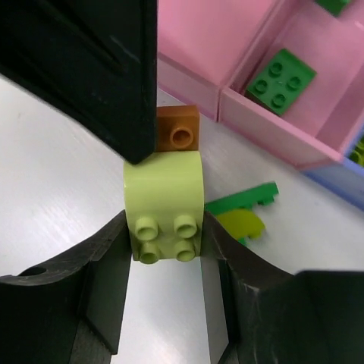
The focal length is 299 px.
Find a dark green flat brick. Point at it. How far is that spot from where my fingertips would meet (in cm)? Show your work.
Where the fingertips would meet: at (166, 217), depth ≈ 14.9 cm
Dark green flat brick: at (281, 76), depth ≈ 21.2 cm
Forward = object depth - fingertip depth = 21.2 - 14.9 = 6.3 cm
Right of the fingertips ≈ 8.0 cm
Down from the fingertips ≈ -9.3 cm
Distance = √(forward² + right² + down²) = √(6.3² + 8.0² + (-9.3)²) = 13.8 cm
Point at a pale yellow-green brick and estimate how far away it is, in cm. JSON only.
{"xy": [164, 186], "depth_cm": 12.0}
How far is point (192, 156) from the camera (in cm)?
12.5
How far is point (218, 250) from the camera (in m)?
0.094
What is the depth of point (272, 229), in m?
0.228
